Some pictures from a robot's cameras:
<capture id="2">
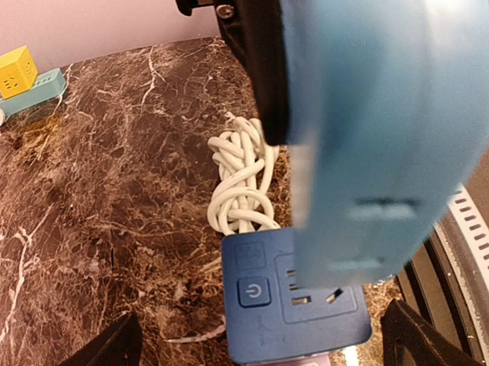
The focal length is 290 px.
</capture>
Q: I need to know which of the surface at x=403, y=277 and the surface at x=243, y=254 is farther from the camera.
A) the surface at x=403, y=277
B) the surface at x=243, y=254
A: A) the surface at x=403, y=277
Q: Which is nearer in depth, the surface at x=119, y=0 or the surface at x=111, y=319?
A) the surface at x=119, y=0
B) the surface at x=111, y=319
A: B) the surface at x=111, y=319
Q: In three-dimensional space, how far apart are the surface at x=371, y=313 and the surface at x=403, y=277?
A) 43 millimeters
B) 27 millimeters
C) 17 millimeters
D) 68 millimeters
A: A) 43 millimeters
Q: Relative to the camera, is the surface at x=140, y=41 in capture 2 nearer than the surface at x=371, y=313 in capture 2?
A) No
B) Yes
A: A) No
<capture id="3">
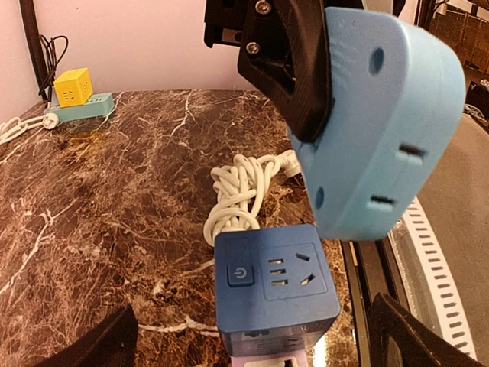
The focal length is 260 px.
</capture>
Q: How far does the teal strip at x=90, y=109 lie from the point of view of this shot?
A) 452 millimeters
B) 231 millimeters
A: A) 452 millimeters
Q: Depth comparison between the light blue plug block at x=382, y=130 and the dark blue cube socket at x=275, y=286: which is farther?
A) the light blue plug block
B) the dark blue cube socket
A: B) the dark blue cube socket
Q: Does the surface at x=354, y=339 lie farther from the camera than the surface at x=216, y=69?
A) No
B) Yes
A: A) No
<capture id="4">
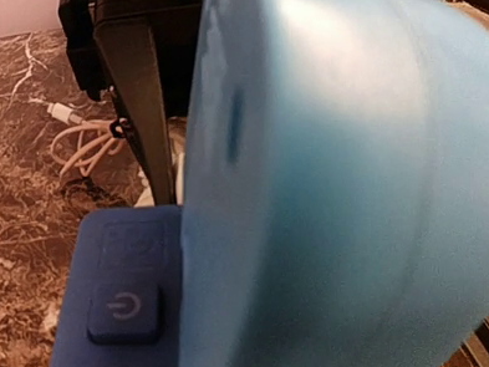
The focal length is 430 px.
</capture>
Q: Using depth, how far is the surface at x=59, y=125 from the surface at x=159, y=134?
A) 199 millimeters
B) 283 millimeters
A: A) 199 millimeters
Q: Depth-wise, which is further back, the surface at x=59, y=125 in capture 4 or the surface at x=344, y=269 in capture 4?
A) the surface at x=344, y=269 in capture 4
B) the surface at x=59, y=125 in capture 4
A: B) the surface at x=59, y=125 in capture 4
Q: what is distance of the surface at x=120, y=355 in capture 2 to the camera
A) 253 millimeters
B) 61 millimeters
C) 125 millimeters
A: B) 61 millimeters
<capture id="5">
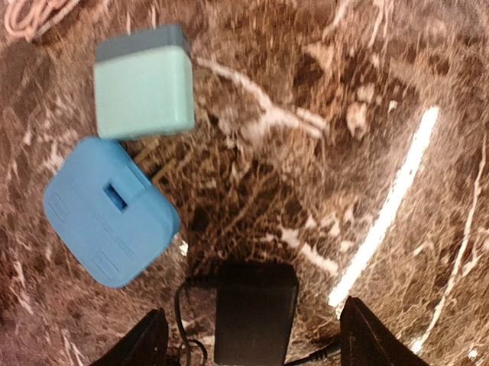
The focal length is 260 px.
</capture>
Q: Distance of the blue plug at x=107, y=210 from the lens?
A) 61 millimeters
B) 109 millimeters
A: B) 109 millimeters
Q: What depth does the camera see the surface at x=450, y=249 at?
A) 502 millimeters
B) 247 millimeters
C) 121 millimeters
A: C) 121 millimeters
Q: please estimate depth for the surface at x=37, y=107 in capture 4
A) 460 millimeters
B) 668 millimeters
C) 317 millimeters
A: C) 317 millimeters
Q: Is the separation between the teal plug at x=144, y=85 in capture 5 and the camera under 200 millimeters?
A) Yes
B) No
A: A) Yes
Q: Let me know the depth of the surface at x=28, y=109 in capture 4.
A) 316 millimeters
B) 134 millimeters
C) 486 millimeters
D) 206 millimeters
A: A) 316 millimeters
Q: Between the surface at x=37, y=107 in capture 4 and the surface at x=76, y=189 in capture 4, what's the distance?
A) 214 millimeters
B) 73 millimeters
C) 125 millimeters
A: C) 125 millimeters
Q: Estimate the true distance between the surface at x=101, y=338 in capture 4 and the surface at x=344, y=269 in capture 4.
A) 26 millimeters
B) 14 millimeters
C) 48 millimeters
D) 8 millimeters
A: C) 48 millimeters
